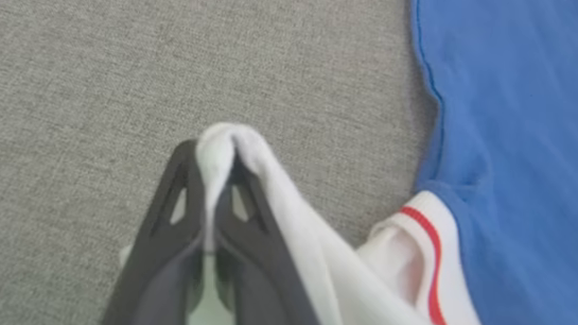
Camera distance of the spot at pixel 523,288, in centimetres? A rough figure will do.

16 cm

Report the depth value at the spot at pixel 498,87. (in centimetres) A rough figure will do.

21 cm

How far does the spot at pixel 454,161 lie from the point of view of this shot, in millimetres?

175 mm

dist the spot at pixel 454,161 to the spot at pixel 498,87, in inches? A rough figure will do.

2 in

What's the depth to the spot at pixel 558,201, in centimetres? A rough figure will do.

19 cm

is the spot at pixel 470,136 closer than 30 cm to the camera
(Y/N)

Y

